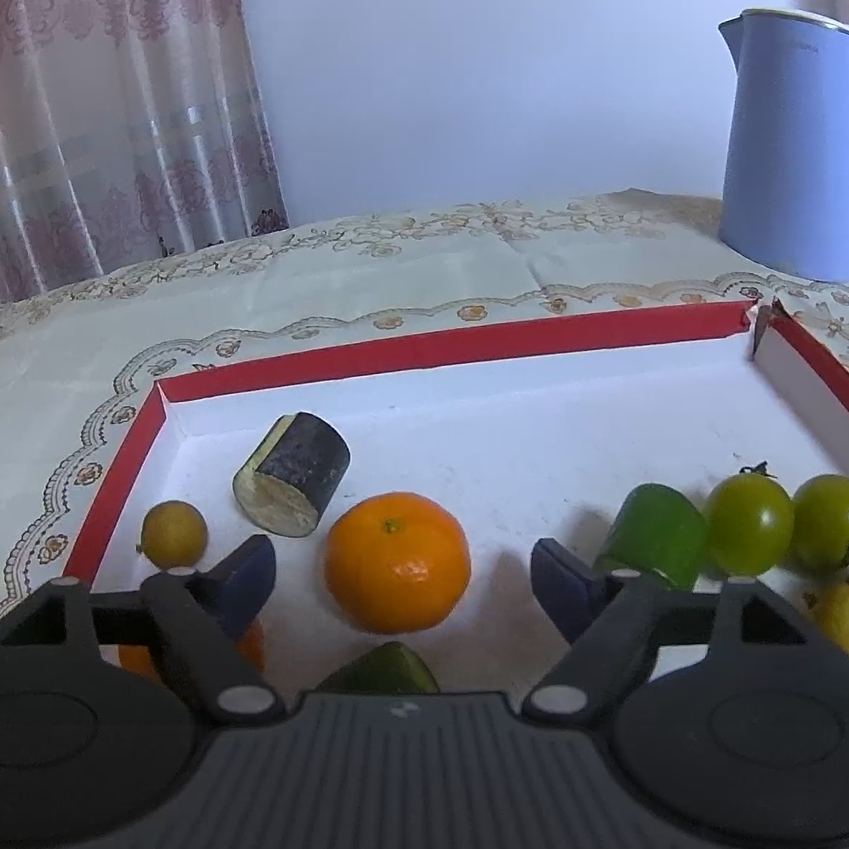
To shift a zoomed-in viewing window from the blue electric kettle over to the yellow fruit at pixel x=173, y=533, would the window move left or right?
left
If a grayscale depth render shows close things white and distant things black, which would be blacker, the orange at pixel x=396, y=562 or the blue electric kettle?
the blue electric kettle
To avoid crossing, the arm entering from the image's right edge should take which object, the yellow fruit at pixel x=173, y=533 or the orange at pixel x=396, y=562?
the orange
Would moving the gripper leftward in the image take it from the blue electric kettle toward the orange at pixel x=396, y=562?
yes
